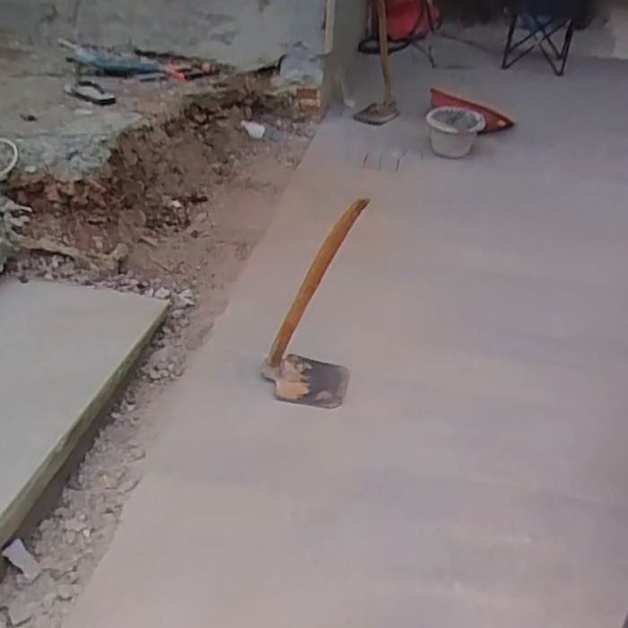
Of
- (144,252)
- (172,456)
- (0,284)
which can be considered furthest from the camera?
(144,252)

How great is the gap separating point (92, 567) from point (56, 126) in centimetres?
175.9

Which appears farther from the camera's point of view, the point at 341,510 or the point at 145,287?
the point at 145,287

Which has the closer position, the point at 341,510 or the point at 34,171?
the point at 341,510

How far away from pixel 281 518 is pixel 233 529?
0.385 ft

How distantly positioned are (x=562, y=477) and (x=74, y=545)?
118.9 centimetres

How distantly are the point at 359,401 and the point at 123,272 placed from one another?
961 mm

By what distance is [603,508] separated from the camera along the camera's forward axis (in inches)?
59.14

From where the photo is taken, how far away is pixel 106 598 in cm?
135.5

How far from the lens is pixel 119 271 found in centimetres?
220.8

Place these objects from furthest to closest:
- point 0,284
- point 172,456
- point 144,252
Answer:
point 144,252
point 0,284
point 172,456

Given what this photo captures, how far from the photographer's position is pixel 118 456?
1.658 m

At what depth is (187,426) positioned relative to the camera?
5.709 ft

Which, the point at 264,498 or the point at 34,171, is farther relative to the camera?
the point at 34,171

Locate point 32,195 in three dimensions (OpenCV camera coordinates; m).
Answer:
(-0.932, -0.394, 2.111)

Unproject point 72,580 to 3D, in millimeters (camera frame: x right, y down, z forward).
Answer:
(-530, 585, 1397)

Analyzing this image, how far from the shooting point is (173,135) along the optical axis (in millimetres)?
2798

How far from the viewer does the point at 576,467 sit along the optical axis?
1613mm

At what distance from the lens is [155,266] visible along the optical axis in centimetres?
228.8

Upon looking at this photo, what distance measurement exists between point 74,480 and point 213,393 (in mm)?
429

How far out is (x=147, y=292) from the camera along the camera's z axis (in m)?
2.101

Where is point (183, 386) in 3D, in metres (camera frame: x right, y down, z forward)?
(-0.380, 0.210, 1.855)

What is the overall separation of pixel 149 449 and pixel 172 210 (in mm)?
1221
